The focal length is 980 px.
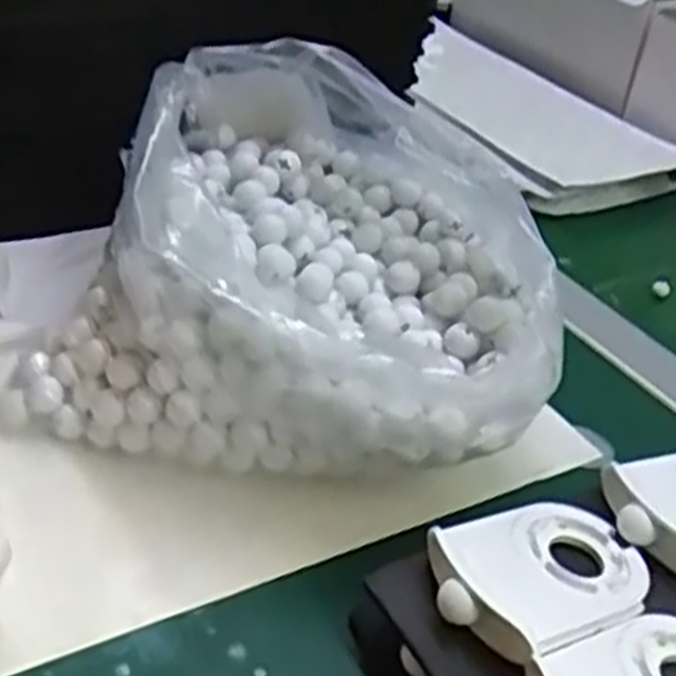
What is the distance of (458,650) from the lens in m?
0.345

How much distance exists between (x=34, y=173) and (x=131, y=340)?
0.560 feet

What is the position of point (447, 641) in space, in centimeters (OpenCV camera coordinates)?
(3.8, 10.6, 35.2)

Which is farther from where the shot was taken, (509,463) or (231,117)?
(231,117)

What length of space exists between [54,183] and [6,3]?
0.110 metres

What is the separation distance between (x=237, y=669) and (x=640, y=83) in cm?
64.7

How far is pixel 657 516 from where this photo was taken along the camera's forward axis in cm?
39.7

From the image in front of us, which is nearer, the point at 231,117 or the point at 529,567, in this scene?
the point at 529,567

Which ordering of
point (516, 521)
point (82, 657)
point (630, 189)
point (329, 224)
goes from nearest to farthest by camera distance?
1. point (82, 657)
2. point (516, 521)
3. point (329, 224)
4. point (630, 189)

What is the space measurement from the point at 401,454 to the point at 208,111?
228 millimetres

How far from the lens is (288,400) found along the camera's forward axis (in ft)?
1.315

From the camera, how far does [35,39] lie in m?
0.498

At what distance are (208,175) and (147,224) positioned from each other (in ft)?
0.336

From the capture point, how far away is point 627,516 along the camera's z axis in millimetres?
401

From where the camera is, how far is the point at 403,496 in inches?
17.47

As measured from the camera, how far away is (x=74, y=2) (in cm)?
49.1

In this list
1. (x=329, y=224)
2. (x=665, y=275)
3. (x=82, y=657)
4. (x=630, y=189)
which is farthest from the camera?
(x=630, y=189)

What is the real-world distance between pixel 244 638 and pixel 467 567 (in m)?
0.089

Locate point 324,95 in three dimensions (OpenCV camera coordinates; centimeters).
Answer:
(-0.7, -13.3, 53.5)

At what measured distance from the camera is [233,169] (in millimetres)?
524

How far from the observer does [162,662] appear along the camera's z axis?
36.5 centimetres

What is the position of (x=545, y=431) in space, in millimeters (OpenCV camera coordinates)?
(99, 44, 481)

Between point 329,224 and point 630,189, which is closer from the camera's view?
point 329,224
